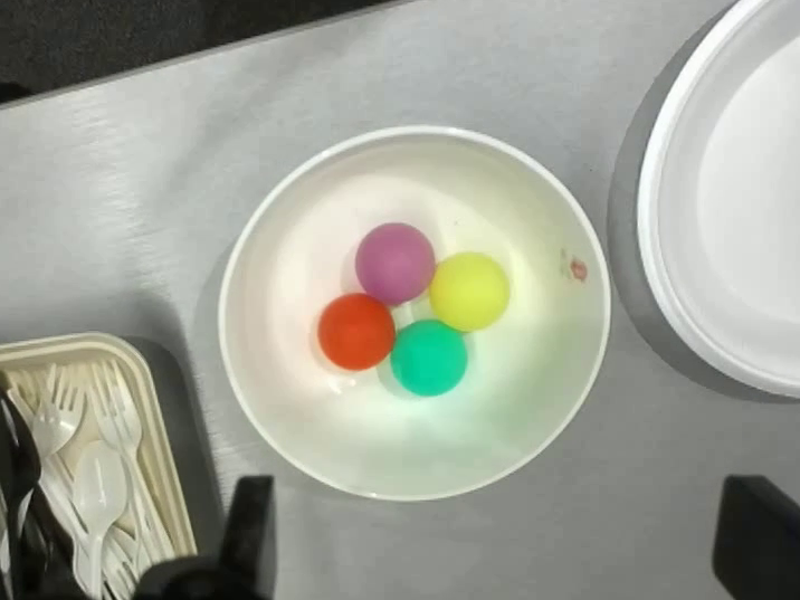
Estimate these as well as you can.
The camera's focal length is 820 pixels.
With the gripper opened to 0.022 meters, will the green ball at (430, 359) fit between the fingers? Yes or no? no
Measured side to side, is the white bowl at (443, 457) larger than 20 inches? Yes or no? no
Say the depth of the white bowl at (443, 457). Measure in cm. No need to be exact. Roughly 43 centimeters from the viewpoint.
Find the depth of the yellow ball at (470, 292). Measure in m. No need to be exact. That's 0.40 meters.
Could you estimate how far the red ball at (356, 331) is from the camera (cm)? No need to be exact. Around 42 centimeters.
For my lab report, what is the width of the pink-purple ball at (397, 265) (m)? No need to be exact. The pink-purple ball at (397, 265): about 0.04 meters.
